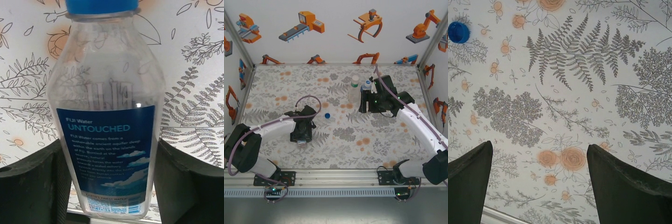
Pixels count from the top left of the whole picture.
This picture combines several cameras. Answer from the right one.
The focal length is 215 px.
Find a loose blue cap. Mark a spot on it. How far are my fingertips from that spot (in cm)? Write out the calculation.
Where the fingertips would meet: at (539, 147), depth ≈ 14.9 cm
Loose blue cap: at (458, 32), depth ≈ 33.0 cm
Forward = object depth - fingertip depth = 33.0 - 14.9 = 18.1 cm
Right of the fingertips ≈ -12.8 cm
Down from the fingertips ≈ -15.5 cm
Straight-line distance = √(forward² + right² + down²) = √(18.1² + (-12.8)² + (-15.5)²) = 27.0 cm
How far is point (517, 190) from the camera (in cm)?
38.0
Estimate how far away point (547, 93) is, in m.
0.320
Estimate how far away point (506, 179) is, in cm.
38.0
